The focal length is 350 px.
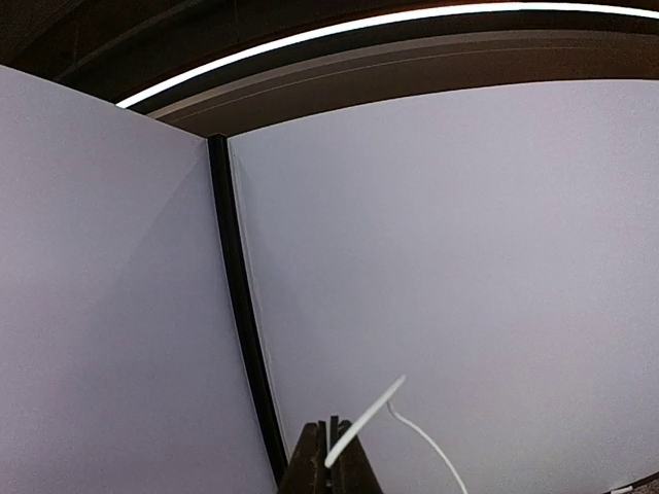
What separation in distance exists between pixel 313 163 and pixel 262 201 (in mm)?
120

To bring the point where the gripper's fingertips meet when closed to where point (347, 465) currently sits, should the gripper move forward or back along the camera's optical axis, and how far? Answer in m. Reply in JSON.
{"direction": "back", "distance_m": 0.024}

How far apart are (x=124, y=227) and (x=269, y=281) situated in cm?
31.0

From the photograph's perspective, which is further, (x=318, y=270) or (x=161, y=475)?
(x=318, y=270)

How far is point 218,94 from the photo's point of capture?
88.82 inches

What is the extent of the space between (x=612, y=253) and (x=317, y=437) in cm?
69.7

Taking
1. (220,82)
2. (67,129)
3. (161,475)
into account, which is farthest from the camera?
(220,82)

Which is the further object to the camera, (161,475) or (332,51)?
(332,51)

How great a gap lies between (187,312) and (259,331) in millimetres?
193

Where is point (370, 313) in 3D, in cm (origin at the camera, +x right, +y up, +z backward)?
(8.8, -11.7, -62.5)

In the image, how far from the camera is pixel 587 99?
49.3cm

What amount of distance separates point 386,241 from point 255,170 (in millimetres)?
277

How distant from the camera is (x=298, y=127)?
0.626 metres

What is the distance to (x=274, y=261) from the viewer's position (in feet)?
2.163

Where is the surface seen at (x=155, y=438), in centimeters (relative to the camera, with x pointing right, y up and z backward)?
(-21.6, -24.9, -38.1)

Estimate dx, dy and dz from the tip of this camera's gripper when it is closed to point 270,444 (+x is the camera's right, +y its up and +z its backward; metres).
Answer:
(-0.111, -0.363, -0.578)

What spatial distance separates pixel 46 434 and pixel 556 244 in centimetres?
78.0

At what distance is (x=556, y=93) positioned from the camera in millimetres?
508

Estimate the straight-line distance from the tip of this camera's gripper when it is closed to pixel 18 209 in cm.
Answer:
36.5

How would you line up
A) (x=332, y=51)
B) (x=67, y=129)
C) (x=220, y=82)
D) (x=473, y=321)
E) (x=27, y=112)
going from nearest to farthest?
(x=27, y=112), (x=67, y=129), (x=473, y=321), (x=332, y=51), (x=220, y=82)

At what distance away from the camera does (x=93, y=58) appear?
1.771 metres

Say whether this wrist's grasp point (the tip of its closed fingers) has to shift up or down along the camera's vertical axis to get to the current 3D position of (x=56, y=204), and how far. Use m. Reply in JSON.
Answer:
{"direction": "up", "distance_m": 0.103}

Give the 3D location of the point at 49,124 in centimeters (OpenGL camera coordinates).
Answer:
(-31.0, 14.2, -30.4)

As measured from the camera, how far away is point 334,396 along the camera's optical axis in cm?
65.4

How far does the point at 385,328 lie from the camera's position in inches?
24.44

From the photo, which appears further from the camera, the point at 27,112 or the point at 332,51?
the point at 332,51

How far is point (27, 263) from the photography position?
0.270m
